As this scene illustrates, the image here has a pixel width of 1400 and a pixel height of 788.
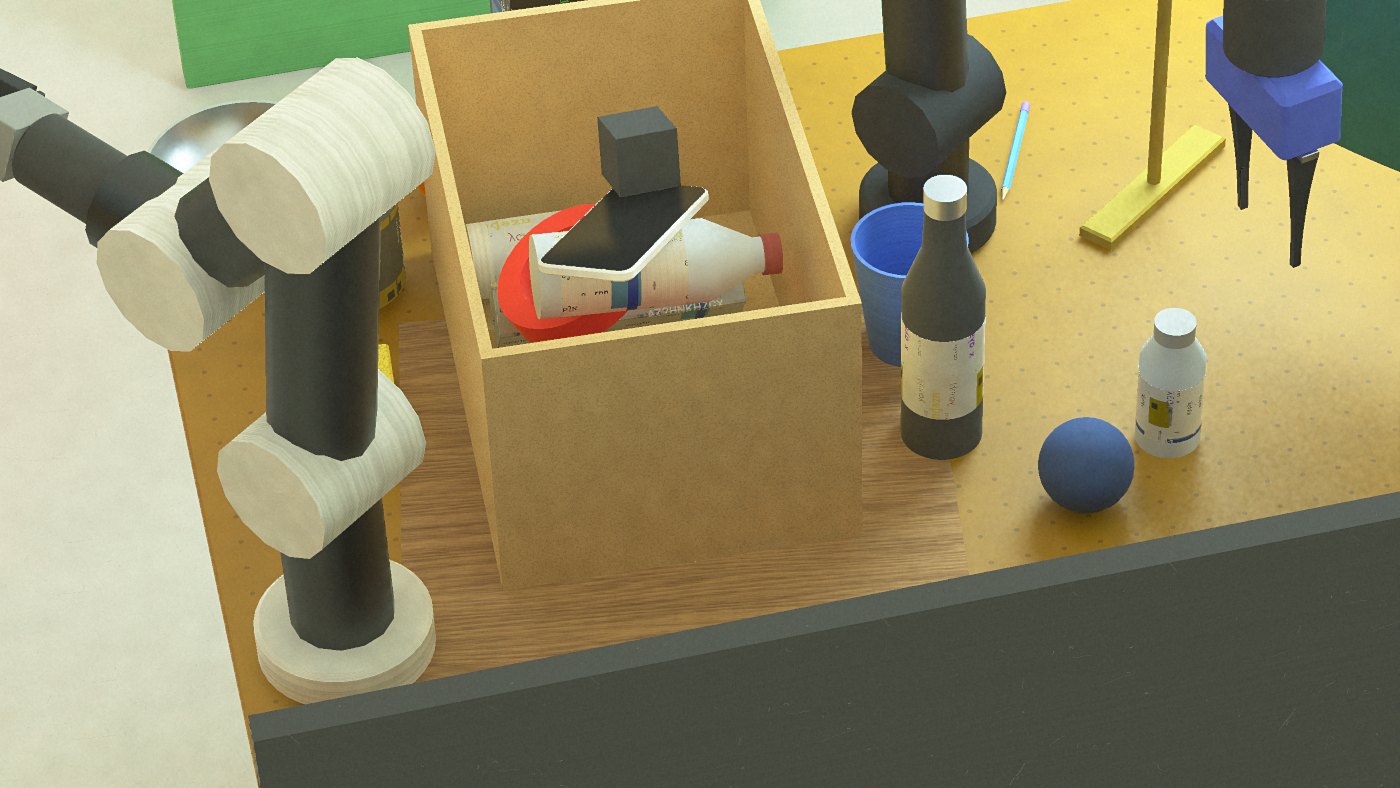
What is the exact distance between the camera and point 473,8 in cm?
429.5

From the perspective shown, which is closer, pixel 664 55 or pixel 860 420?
pixel 860 420

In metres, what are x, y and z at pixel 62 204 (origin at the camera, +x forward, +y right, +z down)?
(2.527, -0.421, -0.125)

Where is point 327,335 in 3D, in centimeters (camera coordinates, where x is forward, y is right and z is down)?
(240.9, -23.5, -3.7)

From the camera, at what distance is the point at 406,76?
428.5 centimetres

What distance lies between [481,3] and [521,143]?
4.604 feet

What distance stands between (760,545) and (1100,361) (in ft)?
1.056

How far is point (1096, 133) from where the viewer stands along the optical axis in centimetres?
306.6

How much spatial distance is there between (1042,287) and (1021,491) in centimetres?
22.6

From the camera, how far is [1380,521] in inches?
85.12

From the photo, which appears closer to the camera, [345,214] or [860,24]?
[345,214]

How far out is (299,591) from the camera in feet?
8.503

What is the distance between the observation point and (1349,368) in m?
2.850

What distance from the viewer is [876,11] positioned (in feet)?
14.263

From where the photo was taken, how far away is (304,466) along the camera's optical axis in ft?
8.144

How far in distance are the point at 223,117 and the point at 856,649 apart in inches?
43.67

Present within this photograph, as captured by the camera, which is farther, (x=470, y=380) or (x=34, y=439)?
(x=34, y=439)
